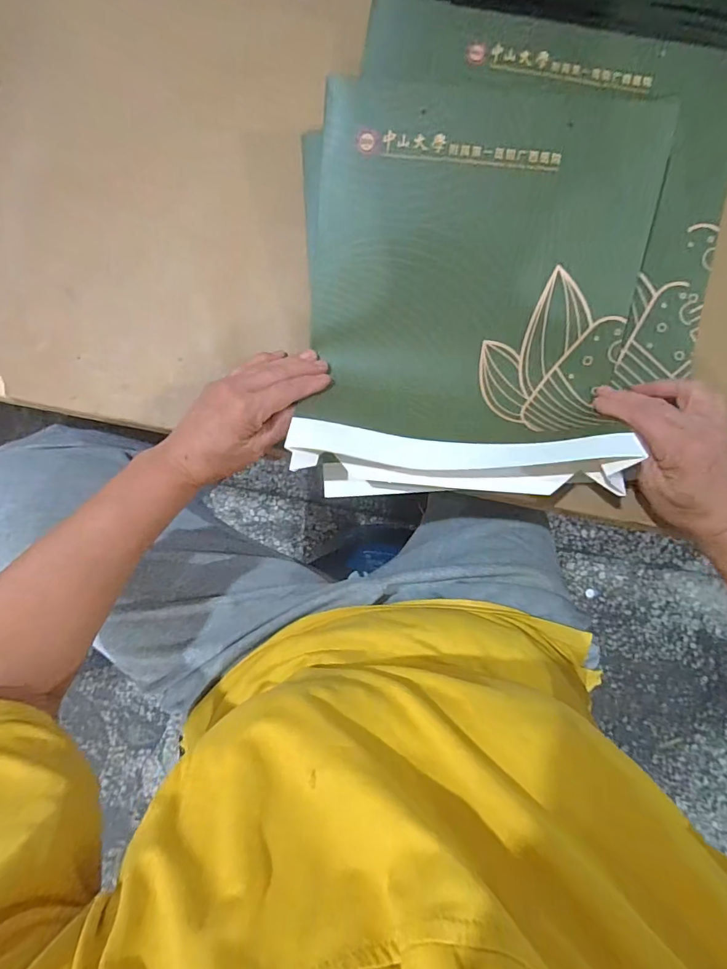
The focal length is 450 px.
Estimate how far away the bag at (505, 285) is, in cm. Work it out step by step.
Edges: (481, 89), (481, 489)
Actual size ≈ 33.2 cm
Size in pixels = 489 - 89 = 400 px
Distance = focal length × actual size / size in pixels = 450 × 33.2 / 400 = 37.4 cm
